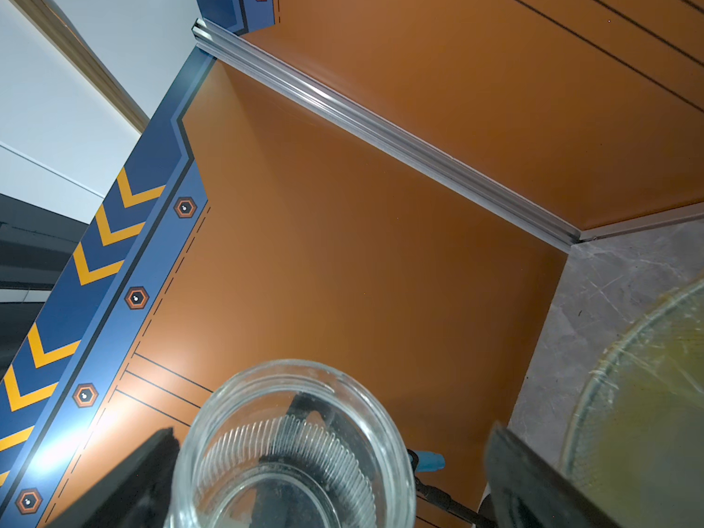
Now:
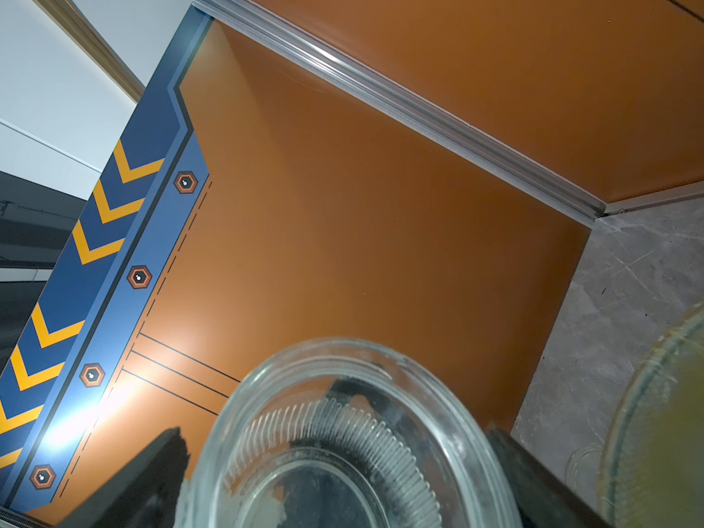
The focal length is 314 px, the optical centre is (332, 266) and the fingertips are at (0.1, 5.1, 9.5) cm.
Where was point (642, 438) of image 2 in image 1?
[593, 440]
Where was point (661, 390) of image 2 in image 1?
[607, 396]
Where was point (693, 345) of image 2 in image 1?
[630, 356]
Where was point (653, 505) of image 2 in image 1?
[605, 500]
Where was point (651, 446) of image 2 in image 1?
[600, 447]
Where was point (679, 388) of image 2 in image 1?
[620, 394]
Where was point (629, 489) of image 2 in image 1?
[583, 486]
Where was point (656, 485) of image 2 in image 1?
[606, 483]
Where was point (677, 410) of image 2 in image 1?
[621, 414]
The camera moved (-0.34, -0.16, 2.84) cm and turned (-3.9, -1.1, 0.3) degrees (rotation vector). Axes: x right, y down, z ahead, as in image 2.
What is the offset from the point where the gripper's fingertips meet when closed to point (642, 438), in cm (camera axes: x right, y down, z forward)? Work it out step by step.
Same point in image 1: (593, 440)
Lens distortion: small
Corrected for the turn = (593, 440) rotated by (3.9, 1.1, -0.3) degrees = (595, 414)
Shift in x = 595 - 642 = -47 px
Pixels from centre = 595 - 332 = 263 px
Depth = (focal length * move right - pixels from centre * move ahead) / shift = (314 * (-0.34) - 263 * 2.84) / (-47) = (-106.76 - 746.92) / (-47) = -853.68 / (-47) = 18.2 cm
Right of the camera: about 18.0 cm
Down from the camera: about 9.3 cm
From the fingertips = (right, down, depth) - fingertips = (18.0, 9.3, 18.2) - (0.1, 5.1, 9.5) = (17.9, 4.2, 8.7) cm
Would the fingertips close on that exact spot? no
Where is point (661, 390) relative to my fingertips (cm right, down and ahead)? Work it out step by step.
Same point in image 1: (607, 396)
Lens distortion: small
Corrected for the turn = (607, 396) rotated by (3.9, 1.1, -0.3) degrees = (611, 372)
Shift in x = 611 - 661 = -50 px
Pixels from centre = 611 - 332 = 279 px
Depth = (focal length * move right - pixels from centre * move ahead) / shift = (314 * (-0.34) - 279 * 2.84) / (-50) = (-106.76 - 792.36) / (-50) = -899.12 / (-50) = 18.0 cm
Right of the camera: about 18.9 cm
Down from the camera: about 6.6 cm
From the fingertips = (right, down, depth) - fingertips = (18.9, 6.6, 18.0) - (0.1, 5.1, 9.5) = (18.8, 1.5, 8.5) cm
Would the fingertips close on that exact spot? no
